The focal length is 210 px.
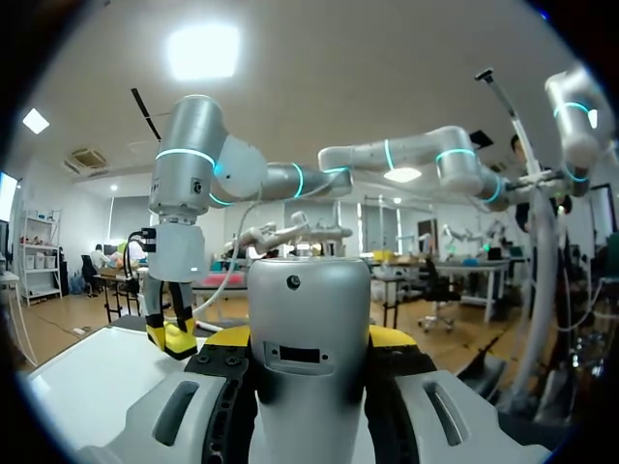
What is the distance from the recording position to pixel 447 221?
451.9cm

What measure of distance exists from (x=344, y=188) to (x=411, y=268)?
407.6cm

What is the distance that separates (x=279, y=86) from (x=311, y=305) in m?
2.31

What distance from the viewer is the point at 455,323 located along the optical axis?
6.809ft

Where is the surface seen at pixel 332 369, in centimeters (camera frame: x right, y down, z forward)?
(0.7, 4.9, 6.5)

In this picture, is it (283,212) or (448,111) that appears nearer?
(448,111)

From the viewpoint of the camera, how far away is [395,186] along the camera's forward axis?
447.9 centimetres

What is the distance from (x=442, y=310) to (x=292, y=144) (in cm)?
356.0

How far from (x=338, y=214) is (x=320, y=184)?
4557mm

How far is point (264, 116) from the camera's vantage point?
218.2 centimetres

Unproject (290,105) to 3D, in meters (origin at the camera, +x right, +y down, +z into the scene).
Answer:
(-0.278, -1.559, 2.021)

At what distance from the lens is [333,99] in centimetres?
191.9

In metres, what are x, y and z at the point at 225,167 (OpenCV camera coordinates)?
(-0.146, -0.118, 0.302)

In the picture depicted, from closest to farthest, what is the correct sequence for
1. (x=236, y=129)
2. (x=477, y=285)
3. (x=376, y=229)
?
1. (x=236, y=129)
2. (x=477, y=285)
3. (x=376, y=229)

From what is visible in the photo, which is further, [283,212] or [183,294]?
[283,212]

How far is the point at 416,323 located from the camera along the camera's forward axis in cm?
238.4

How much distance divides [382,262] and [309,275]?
4.59 meters

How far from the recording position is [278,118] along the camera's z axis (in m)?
2.26

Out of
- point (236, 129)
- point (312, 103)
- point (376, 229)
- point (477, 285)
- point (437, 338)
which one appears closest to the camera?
point (437, 338)

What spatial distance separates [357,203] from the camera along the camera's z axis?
17.888 ft

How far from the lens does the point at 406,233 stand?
5.19 meters

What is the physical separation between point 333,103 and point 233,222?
11.497 feet

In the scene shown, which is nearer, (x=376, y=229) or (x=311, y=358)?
(x=311, y=358)
